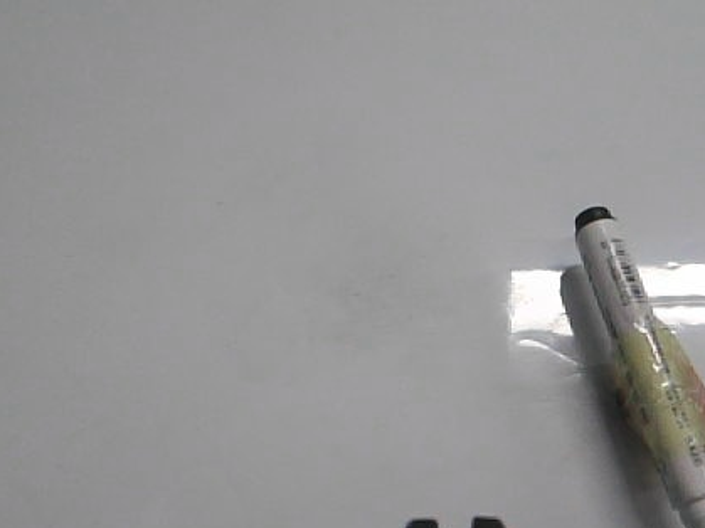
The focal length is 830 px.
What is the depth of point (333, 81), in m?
0.347
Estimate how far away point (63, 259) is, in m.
0.309
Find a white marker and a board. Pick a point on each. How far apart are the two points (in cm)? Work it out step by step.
White marker: at (655, 396), depth: about 26.2 cm
Board: at (169, 310), depth: about 30.1 cm
Difference in the image plane: about 16.9 cm
Depth difference = 30.1 - 26.2 = 3.9 cm
Total distance = sqrt(difference in the image plane^2 + depth difference^2) = sqrt(16.9^2 + 3.9^2) = 17.3 cm
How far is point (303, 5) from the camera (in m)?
0.364
